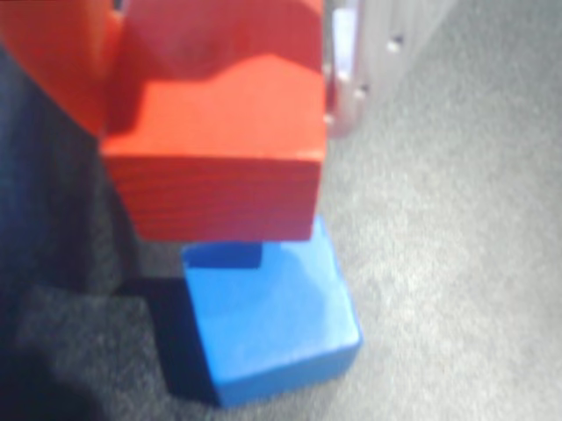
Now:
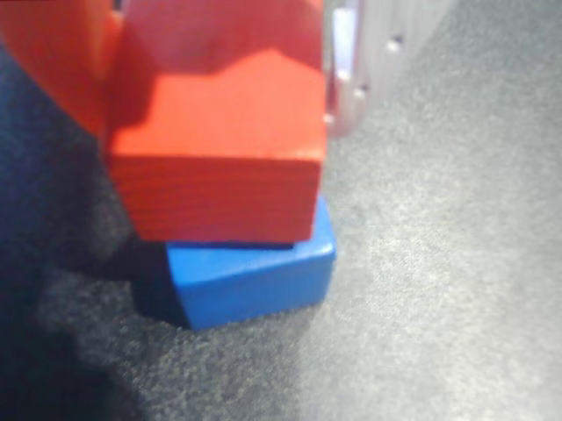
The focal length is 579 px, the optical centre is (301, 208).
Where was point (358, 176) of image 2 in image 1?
[372, 248]
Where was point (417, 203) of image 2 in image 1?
[428, 272]
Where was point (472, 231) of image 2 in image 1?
[482, 297]
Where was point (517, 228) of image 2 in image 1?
[524, 292]
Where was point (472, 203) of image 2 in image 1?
[480, 269]
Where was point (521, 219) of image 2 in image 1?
[527, 283]
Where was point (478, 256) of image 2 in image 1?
[487, 322]
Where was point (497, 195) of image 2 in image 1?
[503, 260]
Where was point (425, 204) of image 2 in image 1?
[436, 273]
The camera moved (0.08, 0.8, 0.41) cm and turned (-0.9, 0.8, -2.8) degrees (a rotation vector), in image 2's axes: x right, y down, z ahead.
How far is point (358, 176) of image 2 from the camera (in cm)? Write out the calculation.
In image 1: (372, 248)
Lens distortion: small
Without the rotation = (372, 248) rotated by (0.9, -0.8, 2.8) degrees = (362, 242)
Disparity in y = 242 - 176 = 66 px
Pixels from centre = 242 - 208 = 34 px
Depth = (focal length * move down - pixels from centre * move ahead) / disparity = (579 * 0.8 - 34 * 0.41) / 66 = (463.2 - 13.94) / 66 = 449.26 / 66 = 6.8 cm
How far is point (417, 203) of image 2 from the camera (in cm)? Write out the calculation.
In image 1: (428, 272)
Lens distortion: small
Without the rotation = (428, 272) rotated by (0.9, -0.8, 2.8) degrees = (416, 269)
Disparity in y = 269 - 203 = 66 px
Pixels from centre = 269 - 208 = 61 px
Depth = (focal length * move down - pixels from centre * move ahead) / disparity = (579 * 0.8 - 61 * 0.41) / 66 = (463.2 - 25.01) / 66 = 438.19 / 66 = 6.6 cm
